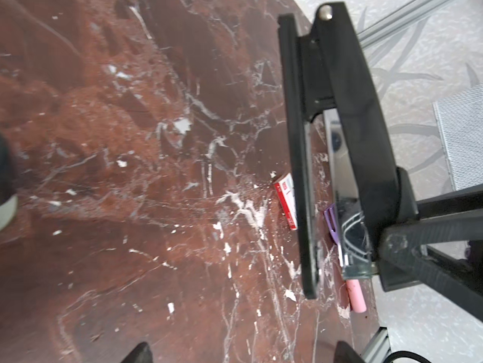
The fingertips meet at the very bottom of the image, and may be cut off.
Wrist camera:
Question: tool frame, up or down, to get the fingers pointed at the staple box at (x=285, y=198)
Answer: Down.

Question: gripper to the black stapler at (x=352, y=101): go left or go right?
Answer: Right.

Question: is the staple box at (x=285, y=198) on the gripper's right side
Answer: Yes.

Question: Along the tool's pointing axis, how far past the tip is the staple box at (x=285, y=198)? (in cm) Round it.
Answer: Roughly 27 cm.

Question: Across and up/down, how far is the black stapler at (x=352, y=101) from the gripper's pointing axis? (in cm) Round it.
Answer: Right 6 cm, up 8 cm.

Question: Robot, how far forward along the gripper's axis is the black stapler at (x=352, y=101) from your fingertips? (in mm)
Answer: Roughly 77 mm.

